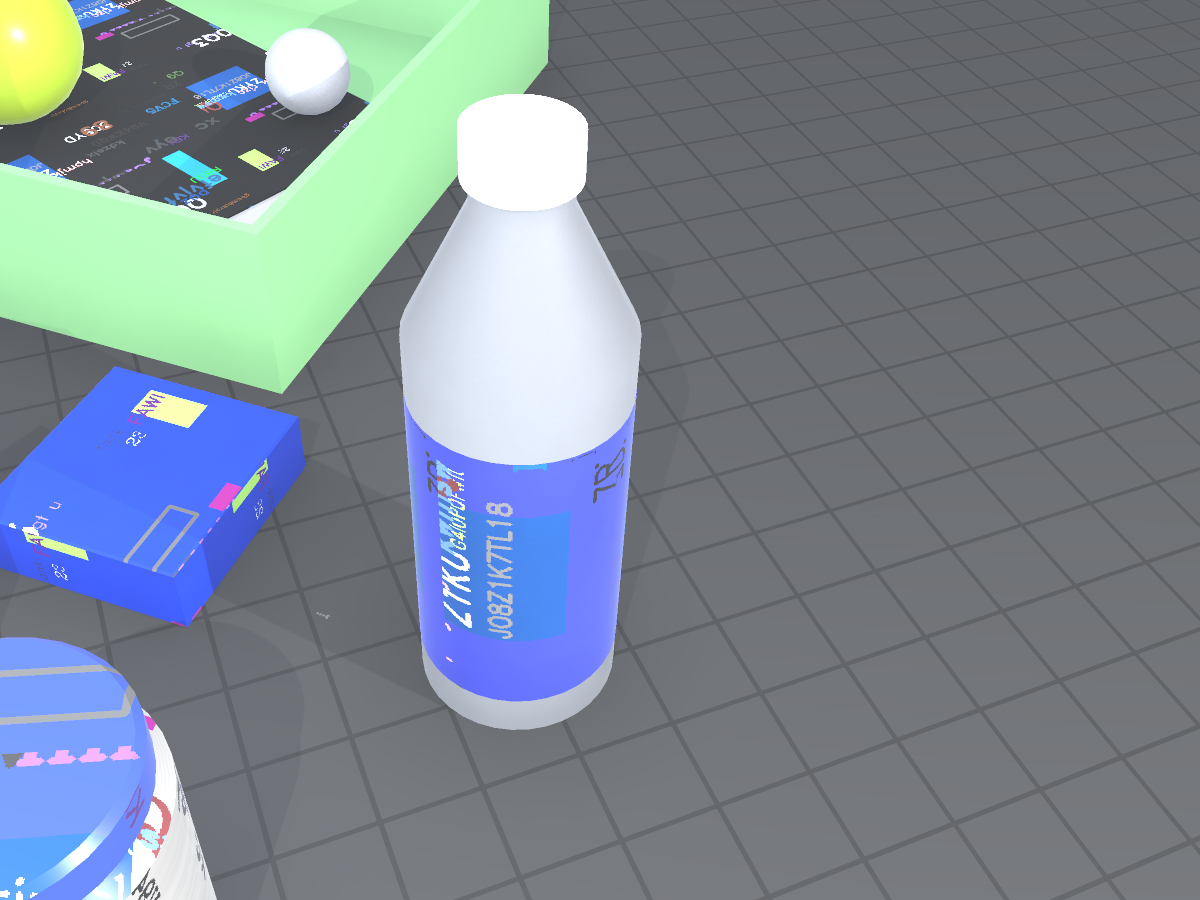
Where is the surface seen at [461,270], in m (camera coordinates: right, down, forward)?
(-0.033, -0.043, 0.314)

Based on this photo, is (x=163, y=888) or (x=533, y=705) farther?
(x=533, y=705)

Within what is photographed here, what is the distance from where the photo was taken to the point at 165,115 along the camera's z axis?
2.067ft

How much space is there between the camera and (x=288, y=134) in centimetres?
62.3

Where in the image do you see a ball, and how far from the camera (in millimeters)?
[307, 71], 608 millimeters

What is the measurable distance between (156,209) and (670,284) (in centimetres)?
22.0

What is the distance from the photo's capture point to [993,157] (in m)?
0.677

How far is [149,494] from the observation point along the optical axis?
1.444 ft

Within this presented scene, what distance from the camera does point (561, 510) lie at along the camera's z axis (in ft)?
1.137

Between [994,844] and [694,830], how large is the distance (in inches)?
3.50

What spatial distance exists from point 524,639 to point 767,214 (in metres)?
0.316

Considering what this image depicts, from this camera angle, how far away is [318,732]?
1.334ft

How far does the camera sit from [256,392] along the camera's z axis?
20.44 inches

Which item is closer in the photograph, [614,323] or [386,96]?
[614,323]

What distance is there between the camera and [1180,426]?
20.90 inches

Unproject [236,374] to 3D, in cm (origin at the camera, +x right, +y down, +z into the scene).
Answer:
(-14.4, -3.0, 52.0)

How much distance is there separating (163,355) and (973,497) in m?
0.321

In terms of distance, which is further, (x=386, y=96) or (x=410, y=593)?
(x=386, y=96)
